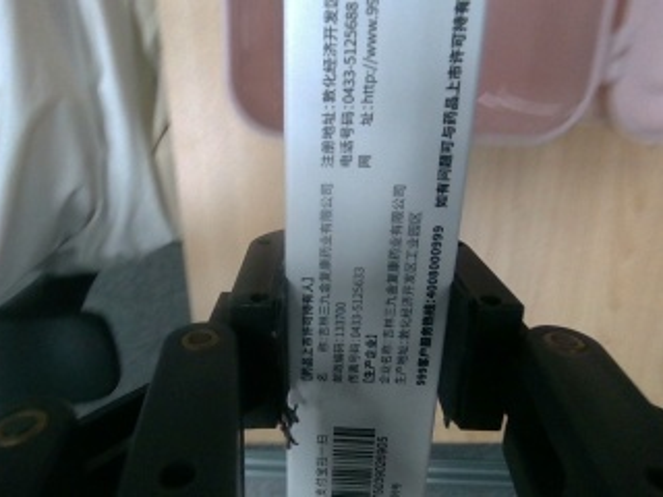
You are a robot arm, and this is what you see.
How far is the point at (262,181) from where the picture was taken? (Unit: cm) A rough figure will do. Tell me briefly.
The point at (262,181) lies at roughly 33cm from the camera.
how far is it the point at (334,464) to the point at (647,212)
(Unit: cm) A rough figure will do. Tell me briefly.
Straight-line distance, the point at (334,464) to the point at (647,212): 35cm.
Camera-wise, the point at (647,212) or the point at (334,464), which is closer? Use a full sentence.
Comparing how far the point at (647,212) and the point at (334,464) are from the camera, the nearer is the point at (334,464).
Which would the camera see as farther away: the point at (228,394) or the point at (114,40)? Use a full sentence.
Given the point at (228,394) and the point at (114,40), the farther one from the lens is the point at (114,40).
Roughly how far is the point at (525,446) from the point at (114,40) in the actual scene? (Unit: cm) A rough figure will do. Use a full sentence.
The estimated distance from the point at (114,40) to the point at (525,446) is 34cm.
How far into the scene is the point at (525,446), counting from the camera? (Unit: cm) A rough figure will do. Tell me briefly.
The point at (525,446) appears at a camera distance of 7cm.
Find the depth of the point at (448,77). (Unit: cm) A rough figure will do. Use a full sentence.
Looking through the camera, the point at (448,77) is about 7cm away.
